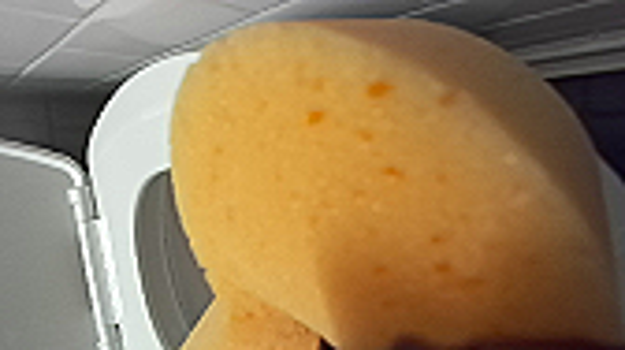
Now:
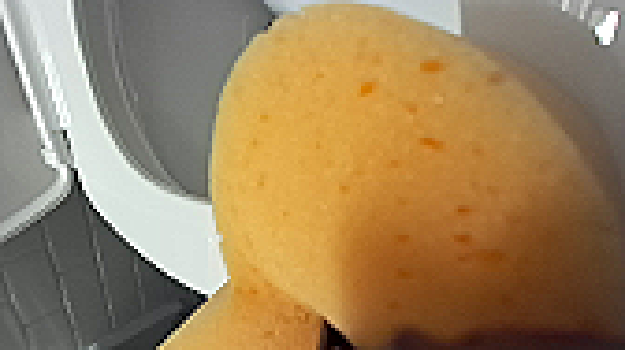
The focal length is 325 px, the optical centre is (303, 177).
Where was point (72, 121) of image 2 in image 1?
[124, 310]
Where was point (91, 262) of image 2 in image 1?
out of view
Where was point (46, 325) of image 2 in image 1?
out of view
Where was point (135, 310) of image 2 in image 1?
out of view
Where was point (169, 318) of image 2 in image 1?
out of view
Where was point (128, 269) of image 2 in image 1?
out of view
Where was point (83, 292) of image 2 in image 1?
out of view
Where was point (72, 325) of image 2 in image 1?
out of view
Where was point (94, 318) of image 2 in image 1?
out of view
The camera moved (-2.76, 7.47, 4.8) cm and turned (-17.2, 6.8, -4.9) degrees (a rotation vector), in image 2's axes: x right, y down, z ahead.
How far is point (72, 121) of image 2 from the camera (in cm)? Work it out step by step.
Match in image 1: (124, 310)
Lens distortion: small
With the camera's turn undone = (124, 310) rotated by (17.2, -6.8, 4.9) degrees = (78, 194)
Disparity in y = 194 - 121 = 73 px
Pixels from centre = 194 - 177 = 17 px
Depth = (focal length * move down - pixels from centre * move ahead) / disparity = (325 * 7.47 - 17 * 4.8) / 73 = (2427.75 - 81.6) / 73 = 2346.15 / 73 = 32.1 cm
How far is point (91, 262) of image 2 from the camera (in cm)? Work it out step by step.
Match in image 1: out of view, so can't triangulate
Depth ~ 71.7 cm
